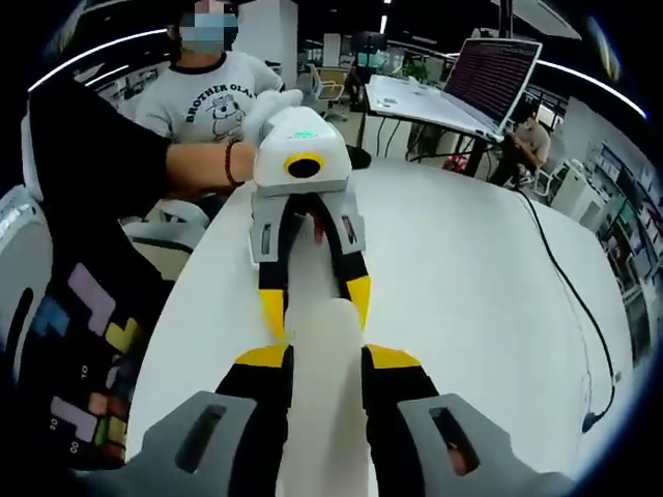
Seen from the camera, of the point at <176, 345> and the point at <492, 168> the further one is the point at <492, 168>.
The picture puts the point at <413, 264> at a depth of 23.0 centimeters.
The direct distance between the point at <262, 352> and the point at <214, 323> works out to 11.3 centimeters.
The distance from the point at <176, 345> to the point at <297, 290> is 13.5 centimeters.
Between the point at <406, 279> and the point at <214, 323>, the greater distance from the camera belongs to the point at <406, 279>.
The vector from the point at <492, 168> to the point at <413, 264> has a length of 204.1 centimeters.
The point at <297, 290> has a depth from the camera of 20.4 centimeters.
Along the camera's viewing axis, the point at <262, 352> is 9.2 centimeters out.
